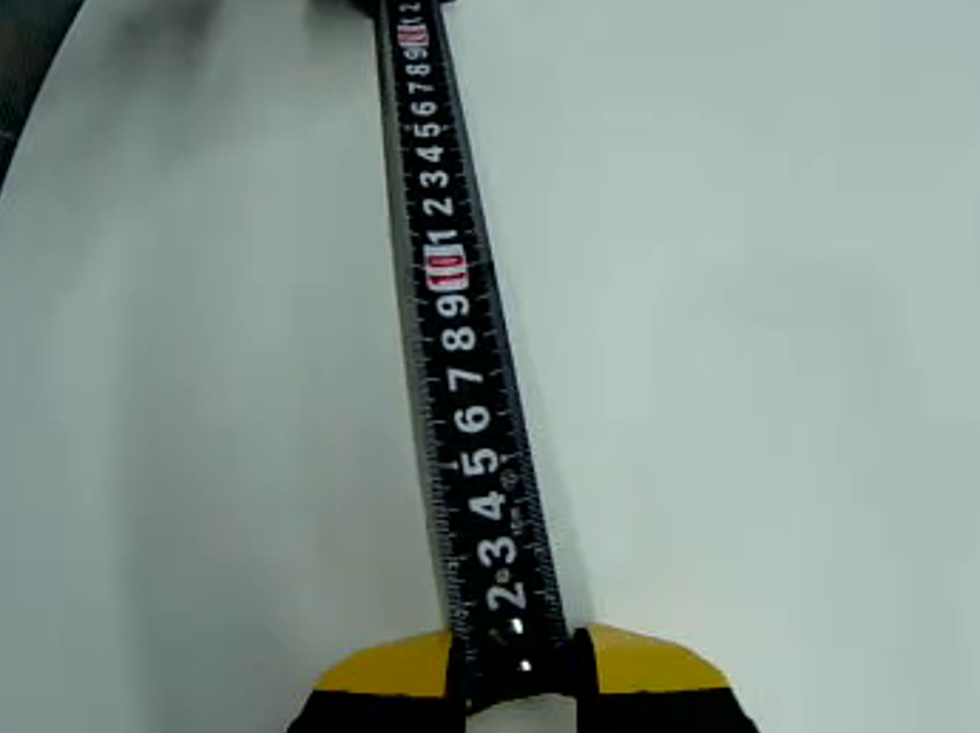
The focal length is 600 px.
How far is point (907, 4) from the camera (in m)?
0.213
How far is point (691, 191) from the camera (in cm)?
16.8
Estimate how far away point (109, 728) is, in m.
0.111
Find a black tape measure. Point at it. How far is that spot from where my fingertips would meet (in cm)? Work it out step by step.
Where the fingertips would meet: at (546, 625), depth: about 12.5 cm
Black tape measure: at (490, 529), depth: about 11.7 cm
Forward = object depth - fingertip depth = 11.7 - 12.5 = -0.8 cm
Right of the fingertips: about -1.2 cm
Down from the fingertips: about -2.6 cm
Total distance = sqrt(forward^2 + right^2 + down^2) = sqrt((-0.8)^2 + (-1.2)^2 + (-2.6)^2) = 3.0 cm
